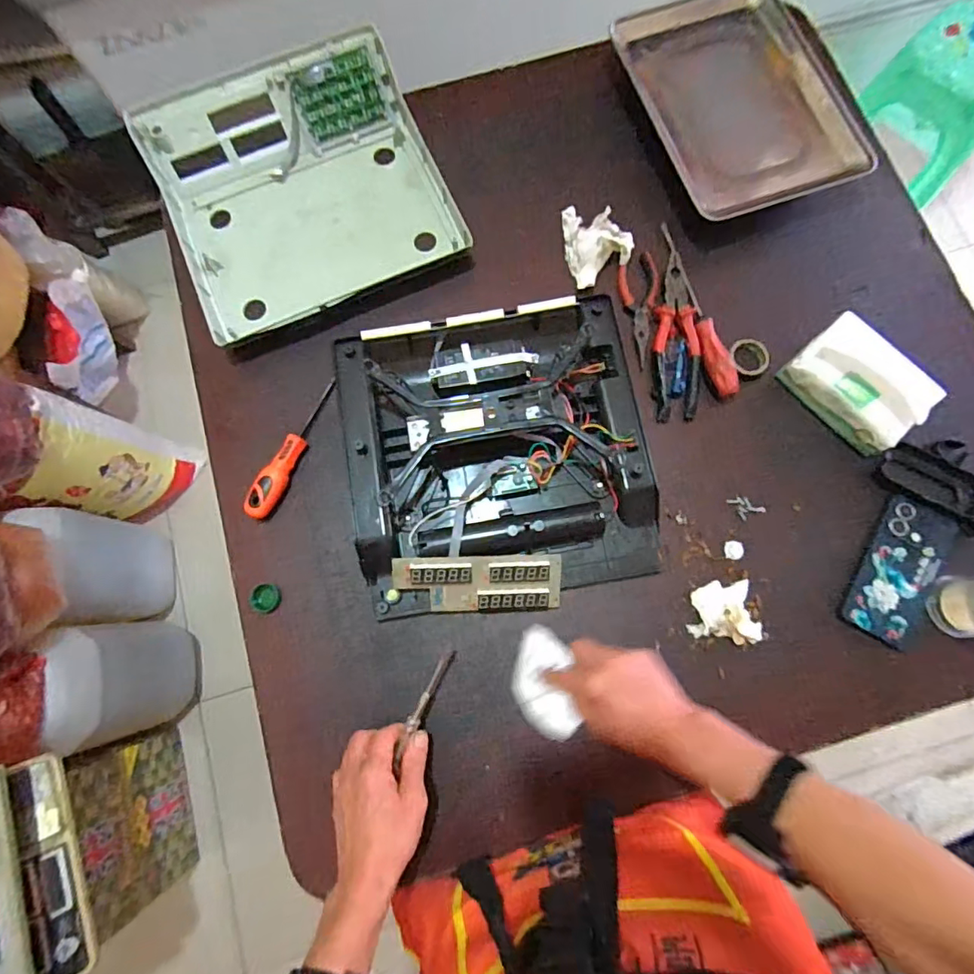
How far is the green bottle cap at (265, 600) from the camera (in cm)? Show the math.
Edges: (249, 599), (282, 599)
Physical span across the view: about 3.7 cm
Span in the image = 282 - 249 = 33 px
Focal length: about 530 px
Depth = focal length * physical span / span in the image = 530 * 3.7 / 33 = 59.4 cm
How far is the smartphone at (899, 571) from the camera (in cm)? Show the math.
Edges: (927, 506), (871, 637)
Physical span across the view: about 15.8 cm
Span in the image = sqrt((927 - 871)^2 + (637 - 506)^2) = 142 px
Depth = focal length * physical span / span in the image = 530 * 15.8 / 142 = 59.0 cm
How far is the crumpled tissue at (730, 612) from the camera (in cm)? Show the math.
Edges: (686, 625), (762, 625)
Physical span across the view: about 8.3 cm
Span in the image = 762 - 686 = 76 px
Depth = focal length * physical span / span in the image = 530 * 8.3 / 76 = 57.9 cm
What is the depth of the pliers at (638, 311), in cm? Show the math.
Edges: (641, 253), (641, 371)
Physical span across the view: about 14.9 cm
Span in the image = 371 - 253 = 118 px
Depth = focal length * physical span / span in the image = 530 * 14.9 / 118 = 66.9 cm
